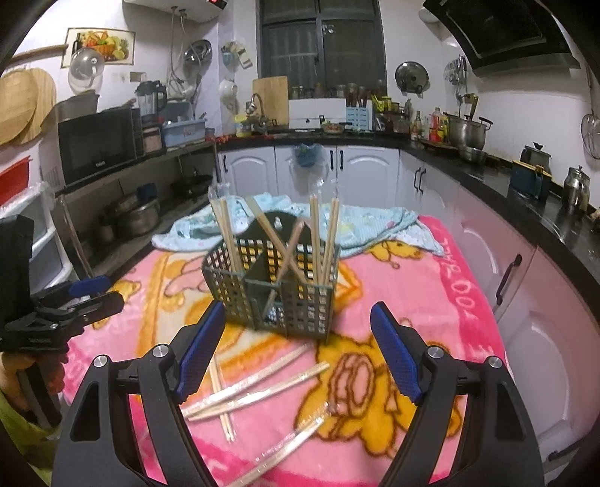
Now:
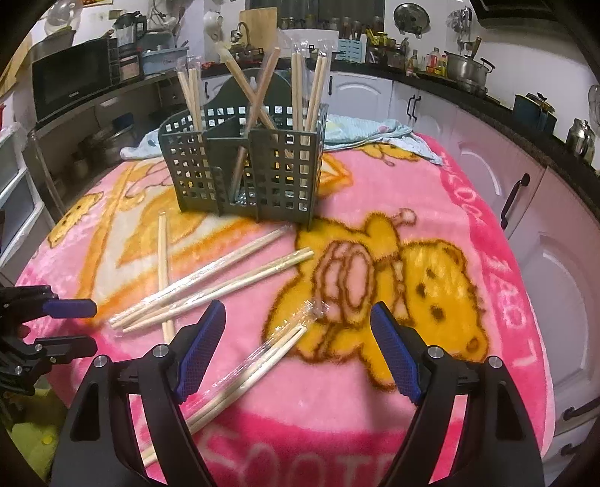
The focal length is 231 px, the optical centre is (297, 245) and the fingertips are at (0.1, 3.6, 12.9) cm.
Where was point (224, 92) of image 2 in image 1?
[253, 229]
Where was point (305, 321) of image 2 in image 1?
[323, 415]
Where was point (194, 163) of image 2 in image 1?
[234, 293]
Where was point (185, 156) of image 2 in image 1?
[226, 287]
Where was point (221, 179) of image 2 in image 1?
[256, 307]
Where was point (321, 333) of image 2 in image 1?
[334, 422]
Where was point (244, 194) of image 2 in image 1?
[275, 316]
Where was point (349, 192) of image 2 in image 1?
[359, 305]
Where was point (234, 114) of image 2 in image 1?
[263, 247]
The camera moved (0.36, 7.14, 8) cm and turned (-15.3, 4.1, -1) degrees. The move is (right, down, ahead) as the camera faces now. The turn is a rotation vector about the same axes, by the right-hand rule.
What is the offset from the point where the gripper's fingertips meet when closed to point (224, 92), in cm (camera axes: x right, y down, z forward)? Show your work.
In image 1: (253, 229)
Lens distortion: too large to triangulate
Estimated depth ~ 21.9 cm
Right of the camera ~ -8.6 cm
Down from the camera ~ -18.2 cm
Offset = (right, down, depth) - fingertips = (-8.6, -18.2, 21.9) - (0.1, 3.6, 12.9) = (-8.7, -21.8, 9.0) cm
Is that point where the fingertips would close? no
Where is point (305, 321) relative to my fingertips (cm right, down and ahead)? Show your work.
In image 1: (323, 415)
Lens distortion: too large to triangulate
Estimated depth ~ 17.2 cm
Right of the camera ~ 0.6 cm
Down from the camera ~ 5.9 cm
Offset = (right, down, depth) - fingertips = (0.6, 5.9, 17.2) - (0.1, 3.6, 12.9) = (0.5, 2.3, 4.3) cm
Is that point where the fingertips would close? no
